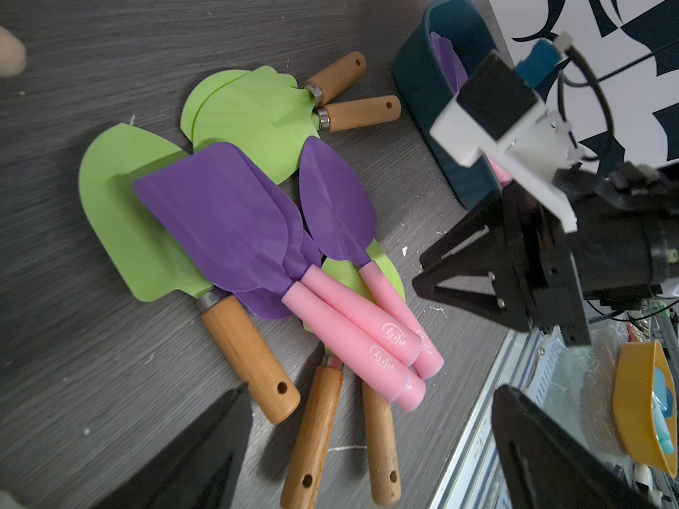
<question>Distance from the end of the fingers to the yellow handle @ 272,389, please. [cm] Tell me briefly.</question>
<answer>Measured at the fingertips, my distance to the yellow handle @ 272,389 is 10.0 centimetres.</answer>
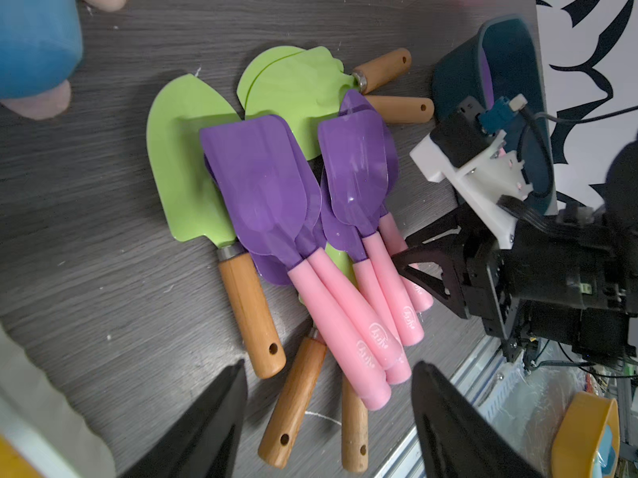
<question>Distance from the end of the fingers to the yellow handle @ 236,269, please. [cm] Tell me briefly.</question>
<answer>Measured at the fingertips, my distance to the yellow handle @ 236,269 is 10.1 centimetres.</answer>
